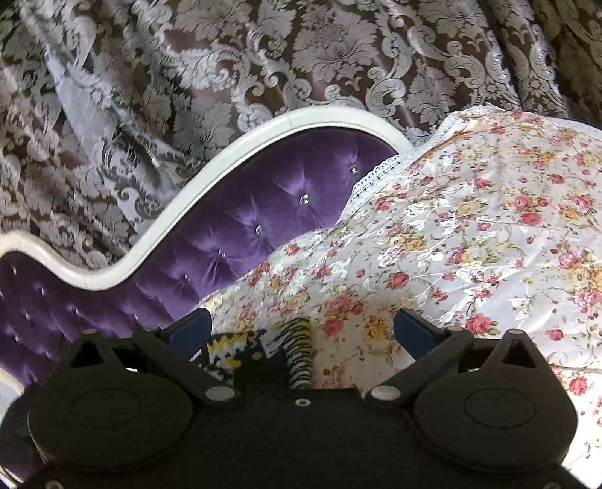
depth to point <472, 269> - 235 mm
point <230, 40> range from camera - 374 mm
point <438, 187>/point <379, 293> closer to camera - Point <379, 293>
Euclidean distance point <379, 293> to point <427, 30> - 476 mm
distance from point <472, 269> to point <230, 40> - 493 mm
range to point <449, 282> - 240 mm
